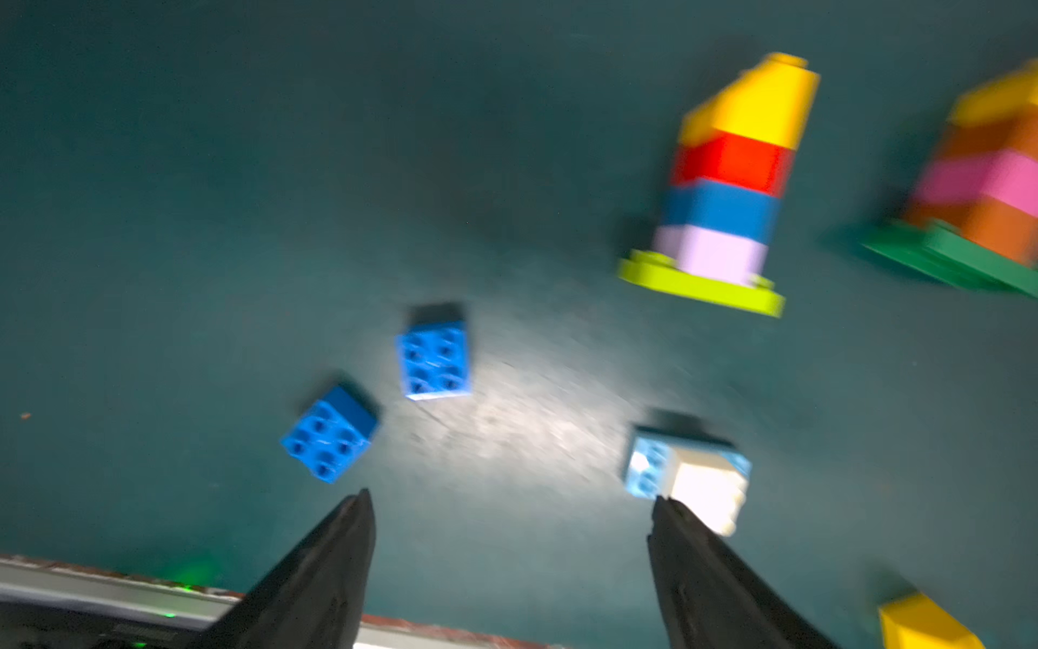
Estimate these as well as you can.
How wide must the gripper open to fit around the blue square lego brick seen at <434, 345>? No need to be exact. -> Approximately 33mm
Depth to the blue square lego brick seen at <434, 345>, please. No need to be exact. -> Approximately 179mm
